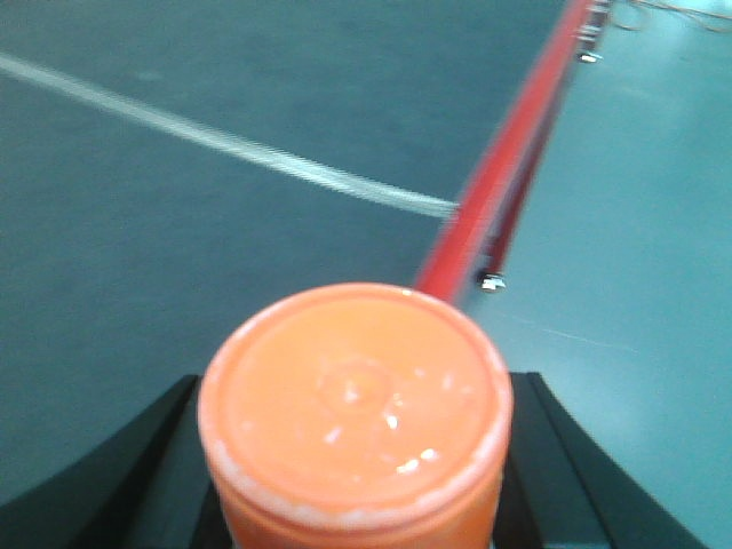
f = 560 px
In this image, the depth of the point at (573, 195) is roughly 1.83m.
When the orange cylinder at (356, 400) and the point at (661, 336) are compared by distance to the camera, the closer is the orange cylinder at (356, 400).
As far as I can tell, the point at (370, 232) is 0.55m from the camera.
The point at (255, 300) appears at a camera distance of 0.49m.
For the point at (44, 283) versus the point at (96, 422), the deeper object is the point at (44, 283).
The distance from the camera to the point at (430, 319) comes out to 0.10m.
A straight line from the point at (255, 300) to the orange cylinder at (356, 400) would be 0.41m long.
The point at (96, 422) and the point at (573, 195) sit about 1.72m from each other.
